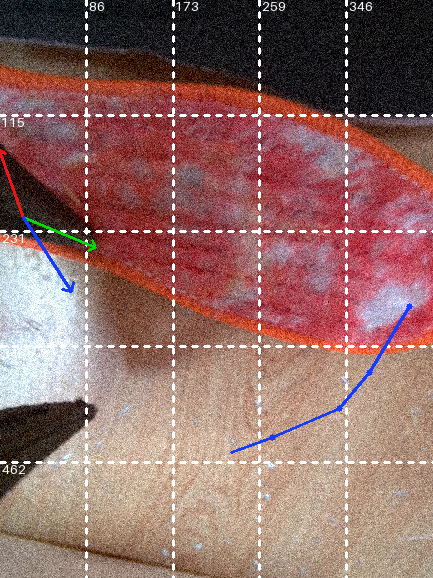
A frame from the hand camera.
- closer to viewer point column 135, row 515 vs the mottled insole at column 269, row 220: the mottled insole at column 269, row 220
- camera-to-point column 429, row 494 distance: 105 mm
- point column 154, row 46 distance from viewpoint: 90 mm
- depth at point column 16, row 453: 58 mm
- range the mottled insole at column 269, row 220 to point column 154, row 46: 63 mm
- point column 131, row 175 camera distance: 94 mm
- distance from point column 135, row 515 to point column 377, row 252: 164 mm
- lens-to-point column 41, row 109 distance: 93 mm
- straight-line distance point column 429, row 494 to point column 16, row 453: 158 mm
